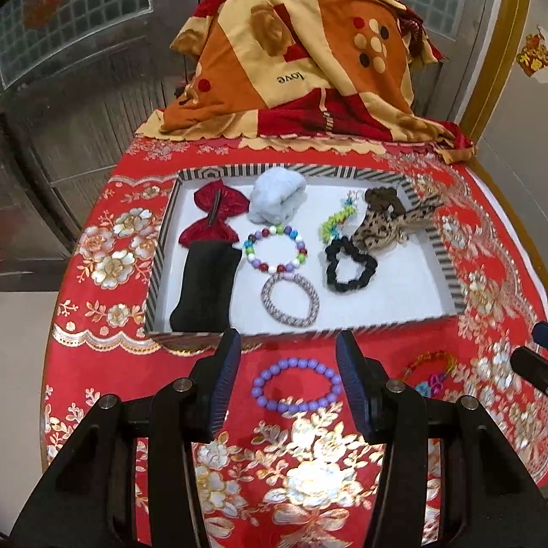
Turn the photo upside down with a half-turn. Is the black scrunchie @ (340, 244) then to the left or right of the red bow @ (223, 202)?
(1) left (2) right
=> 1
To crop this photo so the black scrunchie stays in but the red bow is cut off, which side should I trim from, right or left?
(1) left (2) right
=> 1
